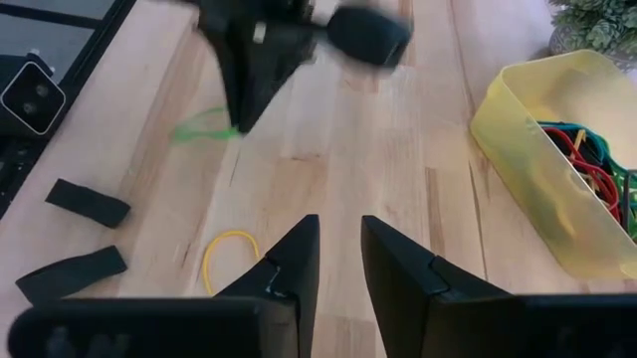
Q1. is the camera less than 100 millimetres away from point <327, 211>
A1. no

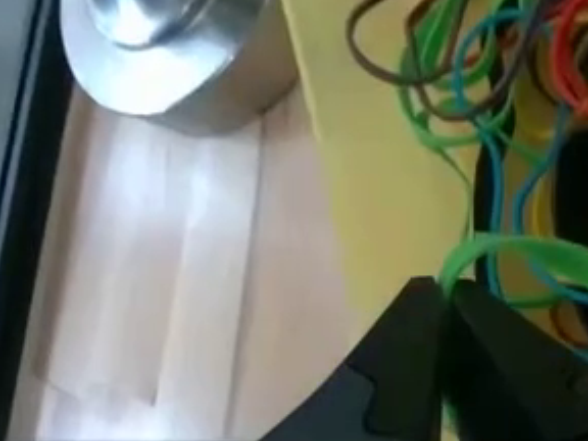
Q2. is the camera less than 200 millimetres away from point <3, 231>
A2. no

